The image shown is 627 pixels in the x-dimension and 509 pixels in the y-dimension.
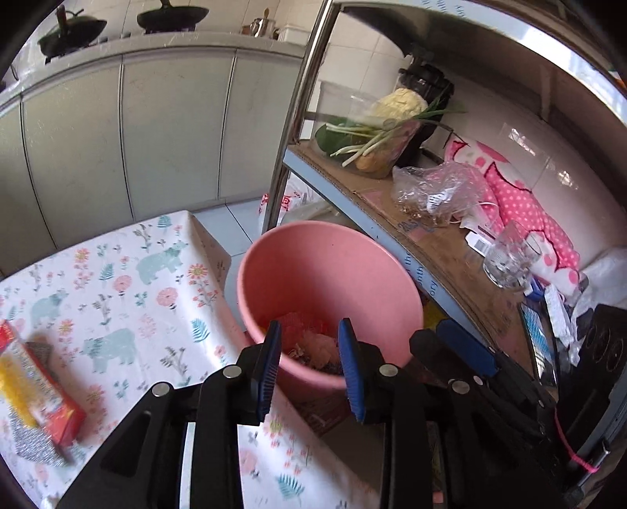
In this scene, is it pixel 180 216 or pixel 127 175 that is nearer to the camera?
pixel 180 216

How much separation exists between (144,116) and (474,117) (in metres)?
1.003

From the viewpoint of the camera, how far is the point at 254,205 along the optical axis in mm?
1142

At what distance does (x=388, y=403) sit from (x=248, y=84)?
0.981 m

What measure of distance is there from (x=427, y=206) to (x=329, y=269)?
18.7 cm

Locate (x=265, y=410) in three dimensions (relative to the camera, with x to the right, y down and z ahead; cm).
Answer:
(-1.6, 4.9, 7.0)

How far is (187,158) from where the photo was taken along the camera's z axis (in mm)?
773

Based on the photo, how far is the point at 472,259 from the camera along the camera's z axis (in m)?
0.342

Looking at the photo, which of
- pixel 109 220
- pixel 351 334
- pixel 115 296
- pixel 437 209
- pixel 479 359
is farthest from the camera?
pixel 109 220

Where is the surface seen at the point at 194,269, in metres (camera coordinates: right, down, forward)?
(-0.124, 0.004, 0.234)

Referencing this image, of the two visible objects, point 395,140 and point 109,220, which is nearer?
point 395,140

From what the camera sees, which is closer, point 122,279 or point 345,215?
point 122,279

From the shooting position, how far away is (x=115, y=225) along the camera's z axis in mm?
732

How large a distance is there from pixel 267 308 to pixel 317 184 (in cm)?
25.0

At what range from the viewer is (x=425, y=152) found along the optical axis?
582 millimetres

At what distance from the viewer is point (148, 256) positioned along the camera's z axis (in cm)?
23.1

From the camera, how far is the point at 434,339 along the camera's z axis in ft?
0.408

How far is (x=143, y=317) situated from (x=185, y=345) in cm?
5.4

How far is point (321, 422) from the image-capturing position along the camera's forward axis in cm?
36.3

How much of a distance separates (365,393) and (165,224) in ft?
0.955

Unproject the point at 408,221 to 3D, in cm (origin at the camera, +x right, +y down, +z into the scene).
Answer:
(15.6, -7.2, 36.2)

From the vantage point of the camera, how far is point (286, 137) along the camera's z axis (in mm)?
473

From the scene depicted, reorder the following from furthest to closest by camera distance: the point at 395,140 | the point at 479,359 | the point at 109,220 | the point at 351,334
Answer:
the point at 109,220, the point at 395,140, the point at 479,359, the point at 351,334
